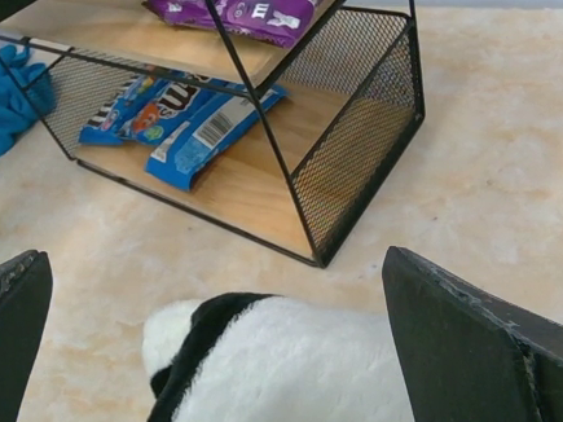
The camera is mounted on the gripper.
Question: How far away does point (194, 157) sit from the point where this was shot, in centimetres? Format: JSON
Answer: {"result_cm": 45.2}

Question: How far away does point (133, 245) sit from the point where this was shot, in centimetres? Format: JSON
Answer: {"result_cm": 45.6}

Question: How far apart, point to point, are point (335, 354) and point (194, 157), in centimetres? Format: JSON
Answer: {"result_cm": 29.1}

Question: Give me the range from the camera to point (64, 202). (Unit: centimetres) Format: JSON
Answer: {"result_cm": 51.5}

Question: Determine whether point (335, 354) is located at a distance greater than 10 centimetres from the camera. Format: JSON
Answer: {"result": true}

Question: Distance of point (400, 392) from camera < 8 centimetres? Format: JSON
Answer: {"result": false}

